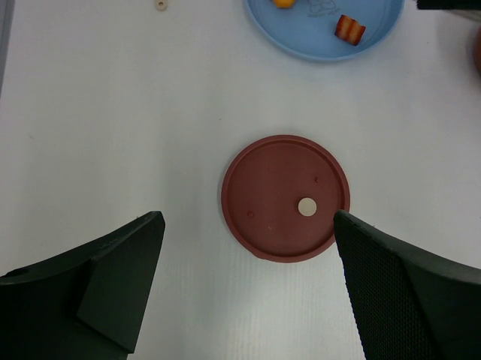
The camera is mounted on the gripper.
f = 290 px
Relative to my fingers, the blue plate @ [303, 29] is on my right.
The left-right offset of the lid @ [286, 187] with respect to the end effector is 4.7 cm to the right.
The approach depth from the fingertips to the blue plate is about 30.2 cm.
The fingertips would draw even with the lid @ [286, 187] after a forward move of 13.1 cm.
